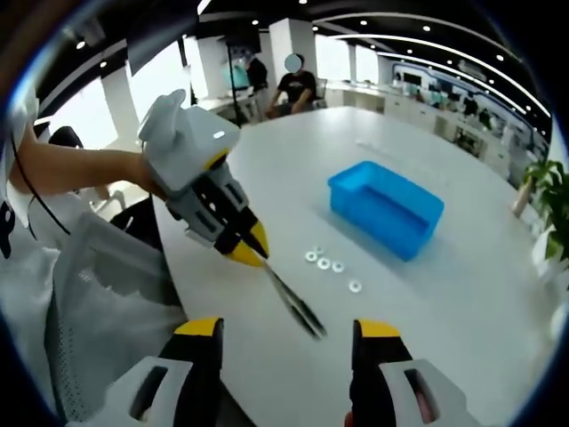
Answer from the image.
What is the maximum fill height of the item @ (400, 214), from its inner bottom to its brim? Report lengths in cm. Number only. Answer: 5.0
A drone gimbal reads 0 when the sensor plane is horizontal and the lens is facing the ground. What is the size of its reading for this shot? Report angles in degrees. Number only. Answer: 48
